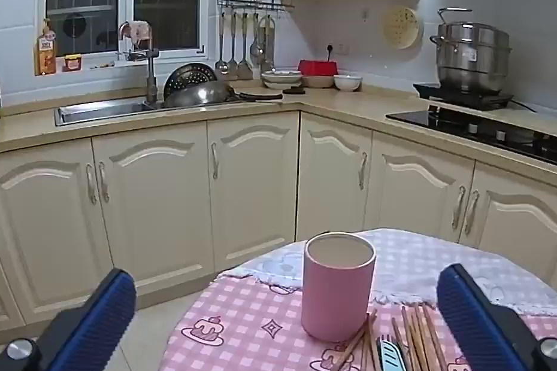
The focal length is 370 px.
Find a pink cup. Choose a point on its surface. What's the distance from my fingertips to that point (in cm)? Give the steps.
Where the fingertips would meet: at (284, 263), depth ≈ 13.1 cm
Pink cup: at (336, 310), depth ≈ 38.3 cm
Forward = object depth - fingertip depth = 38.3 - 13.1 = 25.2 cm
Right of the fingertips ≈ 5.6 cm
Down from the fingertips ≈ 12.3 cm
Total distance = sqrt(forward^2 + right^2 + down^2) = sqrt(25.2^2 + 5.6^2 + 12.3^2) = 28.6 cm
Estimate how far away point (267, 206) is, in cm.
160.5
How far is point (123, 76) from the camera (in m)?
1.61
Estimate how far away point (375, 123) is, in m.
1.23
